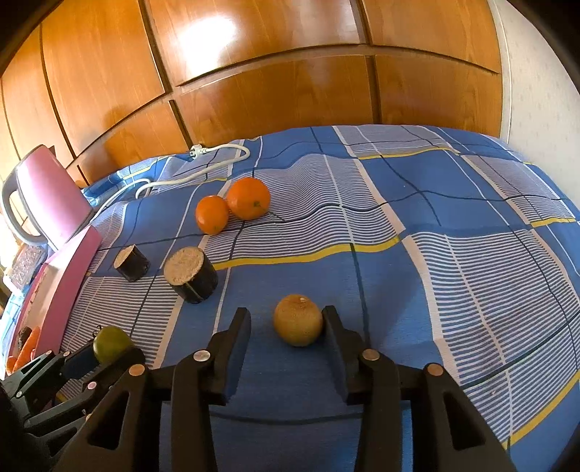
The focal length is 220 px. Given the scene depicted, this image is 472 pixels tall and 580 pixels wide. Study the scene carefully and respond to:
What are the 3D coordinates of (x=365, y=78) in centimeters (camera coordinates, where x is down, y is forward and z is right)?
(-32.6, 30.3, 15.2)

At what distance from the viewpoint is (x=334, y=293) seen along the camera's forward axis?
0.131 m

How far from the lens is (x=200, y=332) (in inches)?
5.14

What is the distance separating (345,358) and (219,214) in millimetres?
162

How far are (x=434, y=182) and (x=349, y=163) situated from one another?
10.3 cm

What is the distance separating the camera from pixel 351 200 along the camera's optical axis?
19.3 centimetres

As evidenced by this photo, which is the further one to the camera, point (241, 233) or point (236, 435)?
point (241, 233)

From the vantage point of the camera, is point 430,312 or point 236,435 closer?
point 236,435

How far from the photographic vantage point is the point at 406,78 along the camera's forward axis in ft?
0.937

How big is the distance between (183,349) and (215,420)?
5.3 centimetres

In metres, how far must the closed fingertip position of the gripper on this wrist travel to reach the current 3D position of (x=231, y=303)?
0.039

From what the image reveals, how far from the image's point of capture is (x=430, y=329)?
9.6cm

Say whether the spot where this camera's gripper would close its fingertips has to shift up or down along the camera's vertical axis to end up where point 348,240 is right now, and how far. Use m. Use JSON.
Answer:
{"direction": "up", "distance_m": 0.046}

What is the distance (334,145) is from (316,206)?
0.498 feet

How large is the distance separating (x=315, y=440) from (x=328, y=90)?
46.8 cm

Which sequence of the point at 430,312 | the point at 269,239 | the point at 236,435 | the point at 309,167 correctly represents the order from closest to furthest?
1. the point at 236,435
2. the point at 430,312
3. the point at 269,239
4. the point at 309,167

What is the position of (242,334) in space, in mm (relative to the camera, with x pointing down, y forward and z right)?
(38, 99, -20)

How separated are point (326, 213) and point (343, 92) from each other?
1.025 feet

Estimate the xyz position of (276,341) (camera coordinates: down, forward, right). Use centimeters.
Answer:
(4.9, 11.7, -0.5)

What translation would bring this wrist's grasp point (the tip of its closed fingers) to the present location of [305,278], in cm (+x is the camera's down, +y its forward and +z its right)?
(-2.0, 1.5, 1.2)

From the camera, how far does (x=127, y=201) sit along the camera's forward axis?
302 millimetres

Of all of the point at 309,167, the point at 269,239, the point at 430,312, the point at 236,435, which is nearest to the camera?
the point at 236,435

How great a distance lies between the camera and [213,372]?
2.75 inches

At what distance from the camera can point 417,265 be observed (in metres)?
0.124

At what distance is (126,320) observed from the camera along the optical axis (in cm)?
14.8

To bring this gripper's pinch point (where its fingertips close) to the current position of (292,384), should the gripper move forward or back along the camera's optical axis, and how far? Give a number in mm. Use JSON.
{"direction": "back", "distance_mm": 33}
